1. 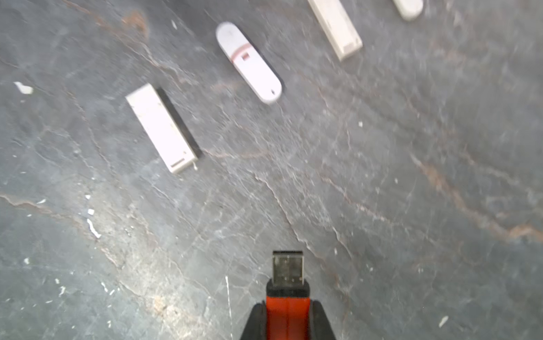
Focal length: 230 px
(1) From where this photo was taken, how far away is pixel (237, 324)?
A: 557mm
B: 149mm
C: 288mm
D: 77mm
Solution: B: 149mm
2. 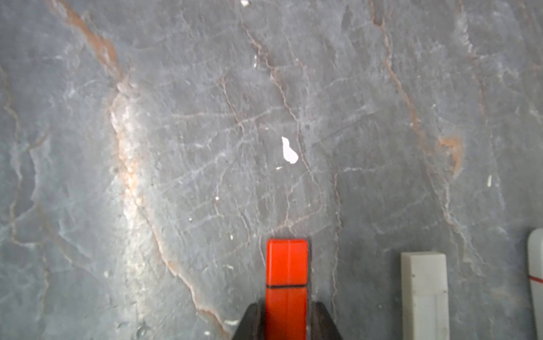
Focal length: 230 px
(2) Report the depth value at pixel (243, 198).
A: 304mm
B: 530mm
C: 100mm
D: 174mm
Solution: C: 100mm
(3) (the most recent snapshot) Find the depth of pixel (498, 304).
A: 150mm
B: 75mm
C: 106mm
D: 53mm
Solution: C: 106mm
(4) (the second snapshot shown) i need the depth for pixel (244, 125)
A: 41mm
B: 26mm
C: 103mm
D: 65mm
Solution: C: 103mm
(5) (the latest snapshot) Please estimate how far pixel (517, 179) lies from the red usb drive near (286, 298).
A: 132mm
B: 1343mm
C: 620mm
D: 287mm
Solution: A: 132mm
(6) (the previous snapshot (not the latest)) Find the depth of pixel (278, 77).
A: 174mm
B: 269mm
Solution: A: 174mm
